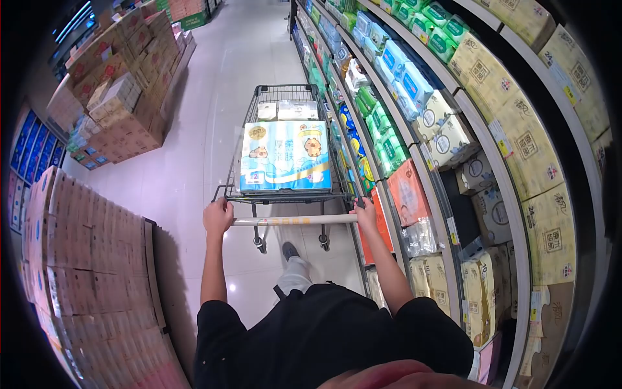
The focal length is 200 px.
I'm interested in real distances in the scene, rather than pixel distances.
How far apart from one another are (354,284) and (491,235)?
100.6 cm

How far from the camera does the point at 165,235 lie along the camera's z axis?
1311 millimetres

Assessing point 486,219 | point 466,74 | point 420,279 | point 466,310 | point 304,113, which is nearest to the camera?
point 466,74

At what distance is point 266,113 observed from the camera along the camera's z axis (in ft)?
3.324

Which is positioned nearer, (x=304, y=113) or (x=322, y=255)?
(x=304, y=113)

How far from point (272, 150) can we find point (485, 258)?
0.883 metres

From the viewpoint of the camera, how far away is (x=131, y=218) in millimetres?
1004

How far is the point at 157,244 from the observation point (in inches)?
48.78

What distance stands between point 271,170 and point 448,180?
2.256 ft

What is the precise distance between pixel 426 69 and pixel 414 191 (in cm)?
50.1

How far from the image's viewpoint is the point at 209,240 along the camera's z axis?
50.6cm

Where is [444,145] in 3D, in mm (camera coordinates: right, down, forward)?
(410, -147, 514)

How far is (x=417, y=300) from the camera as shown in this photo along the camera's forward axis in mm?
376

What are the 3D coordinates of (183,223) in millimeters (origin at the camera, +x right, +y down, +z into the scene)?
(-1053, 250, 1366)

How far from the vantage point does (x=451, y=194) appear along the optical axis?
60.4 cm

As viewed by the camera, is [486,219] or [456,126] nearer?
[456,126]

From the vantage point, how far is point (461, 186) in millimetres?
580

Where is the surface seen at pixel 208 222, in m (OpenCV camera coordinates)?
(-0.305, 0.087, 0.523)

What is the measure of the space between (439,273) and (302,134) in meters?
0.777

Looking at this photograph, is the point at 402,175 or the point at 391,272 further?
the point at 402,175

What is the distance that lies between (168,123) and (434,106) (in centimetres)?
217.9

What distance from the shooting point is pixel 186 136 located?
1.598 metres

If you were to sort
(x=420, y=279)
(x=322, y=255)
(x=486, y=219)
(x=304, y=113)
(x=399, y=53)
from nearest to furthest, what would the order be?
1. (x=486, y=219)
2. (x=399, y=53)
3. (x=420, y=279)
4. (x=304, y=113)
5. (x=322, y=255)
